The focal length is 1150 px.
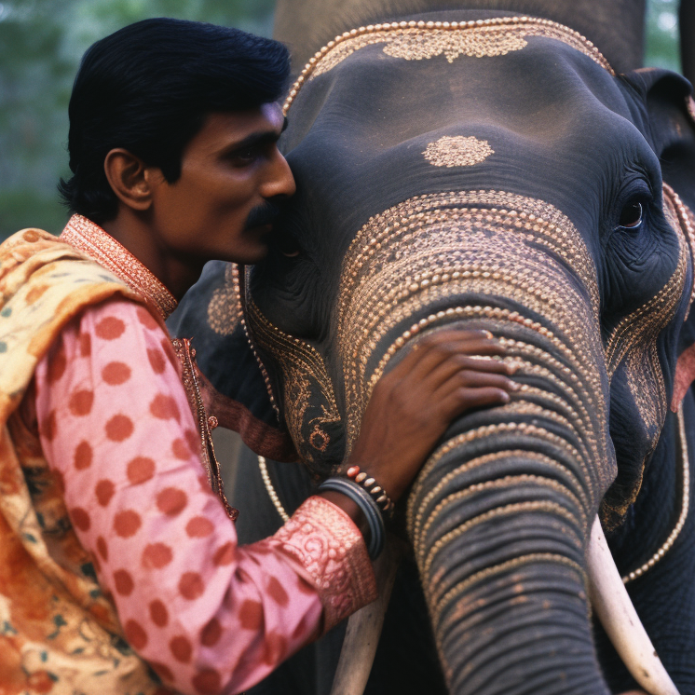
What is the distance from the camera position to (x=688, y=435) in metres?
2.81

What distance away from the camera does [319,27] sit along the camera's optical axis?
4.01 metres

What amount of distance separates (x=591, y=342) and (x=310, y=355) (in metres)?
0.61

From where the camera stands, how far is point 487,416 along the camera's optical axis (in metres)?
1.53

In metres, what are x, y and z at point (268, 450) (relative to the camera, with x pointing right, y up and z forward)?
(-0.17, -0.22, 2.49)

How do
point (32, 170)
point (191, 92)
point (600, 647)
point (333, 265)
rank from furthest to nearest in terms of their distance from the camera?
point (32, 170) → point (600, 647) → point (333, 265) → point (191, 92)

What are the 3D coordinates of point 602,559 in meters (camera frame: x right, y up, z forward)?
(0.37, -0.30, 1.66)

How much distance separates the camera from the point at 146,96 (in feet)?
5.68

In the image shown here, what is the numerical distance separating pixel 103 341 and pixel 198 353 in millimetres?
1069

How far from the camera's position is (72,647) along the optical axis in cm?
158

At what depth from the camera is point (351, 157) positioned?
2079 millimetres

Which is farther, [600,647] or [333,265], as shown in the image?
[600,647]

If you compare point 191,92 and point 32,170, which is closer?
point 191,92

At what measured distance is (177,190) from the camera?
1803 millimetres

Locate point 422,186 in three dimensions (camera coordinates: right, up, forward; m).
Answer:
(0.12, 0.26, 1.89)

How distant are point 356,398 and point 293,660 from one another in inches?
63.0

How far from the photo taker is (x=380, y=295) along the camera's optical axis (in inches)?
69.3

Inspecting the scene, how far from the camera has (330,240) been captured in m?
2.06

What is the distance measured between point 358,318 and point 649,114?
1.06 meters

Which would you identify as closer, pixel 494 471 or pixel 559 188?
pixel 494 471

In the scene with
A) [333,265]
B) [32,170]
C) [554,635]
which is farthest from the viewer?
[32,170]

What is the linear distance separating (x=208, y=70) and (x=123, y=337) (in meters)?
0.47

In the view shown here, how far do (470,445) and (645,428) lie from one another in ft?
1.99
